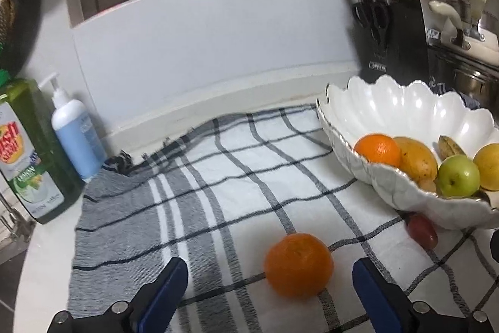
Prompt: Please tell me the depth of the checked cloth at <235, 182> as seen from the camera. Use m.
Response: 0.252 m or so.

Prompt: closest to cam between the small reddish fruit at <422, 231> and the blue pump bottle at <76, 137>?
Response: The small reddish fruit is closer.

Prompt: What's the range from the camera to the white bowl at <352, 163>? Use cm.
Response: Roughly 18.4 cm.

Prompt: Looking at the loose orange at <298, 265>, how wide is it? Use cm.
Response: 4.6 cm or so.

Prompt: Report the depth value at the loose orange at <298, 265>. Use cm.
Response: The depth is 14.0 cm.

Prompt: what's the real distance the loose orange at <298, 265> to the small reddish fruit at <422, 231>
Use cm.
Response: About 11.6 cm, straight-line.

